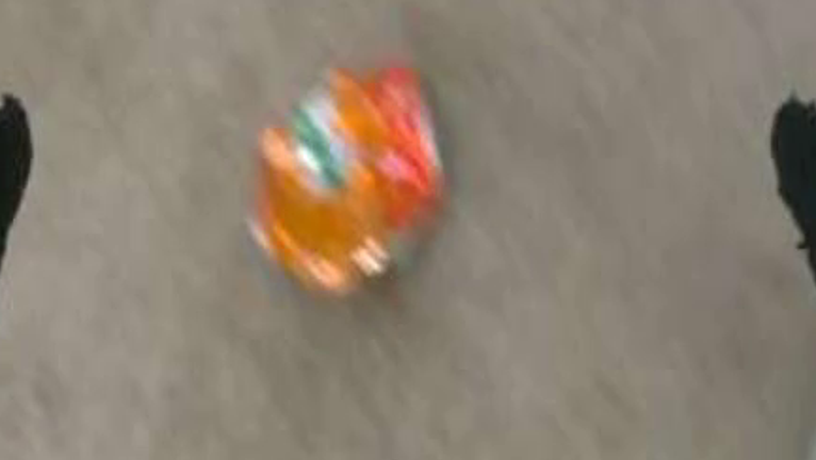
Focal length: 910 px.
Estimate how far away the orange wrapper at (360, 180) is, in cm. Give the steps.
True span ~ 9.0 cm
Endpoints: (257, 180), (441, 180)
Apparent span = 441 - 257 = 184 px
Distance from the camera = focal length * true span / apparent span = 910 * 9.0 / 184 = 44.5 cm
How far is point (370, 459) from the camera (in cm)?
42.8
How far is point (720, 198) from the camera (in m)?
0.384
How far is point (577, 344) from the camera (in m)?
0.397
